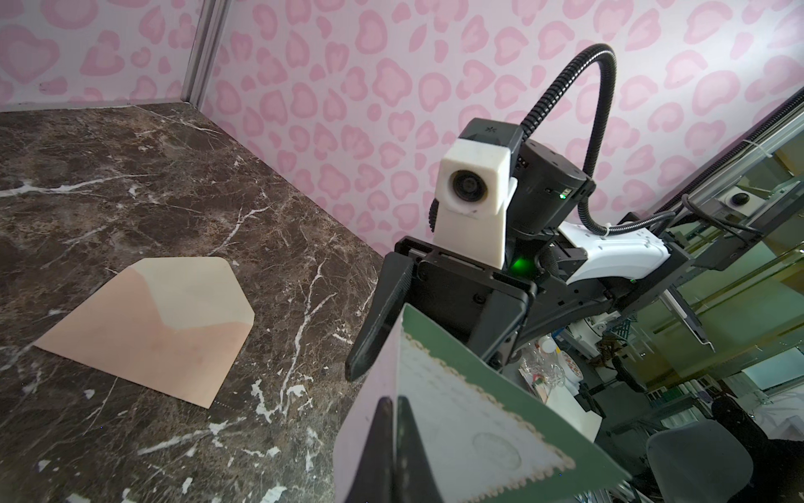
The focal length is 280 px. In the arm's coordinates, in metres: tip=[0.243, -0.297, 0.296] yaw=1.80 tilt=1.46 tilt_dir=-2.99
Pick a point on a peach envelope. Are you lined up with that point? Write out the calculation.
Peach envelope: pixel (152, 322)
Spot straight below the gripper: (339, 452)
Error right in the picture ≈ -0.135 m
Error up in the picture ≈ 0.178 m
Picture right, in the arm's axes = (cos(yaw), sin(yaw)) = (cos(1.80), sin(1.80)) = (-0.227, 0.974)
Picture up, in the arm's axes = (-sin(yaw), cos(yaw)) = (-0.974, -0.227)
Move = error right * picture right + error up * picture up = -0.135 * (-0.227, 0.974) + 0.178 * (-0.974, -0.227) = (-0.143, -0.172) m
Goal = tip + move = (0.243, -0.297) + (-0.143, -0.172) = (0.100, -0.469) m
Length of the move = sqrt((-0.143)^2 + (-0.172)^2) = 0.224 m
Lined up (within 0.02 m)? 0.224 >= 0.02, so no
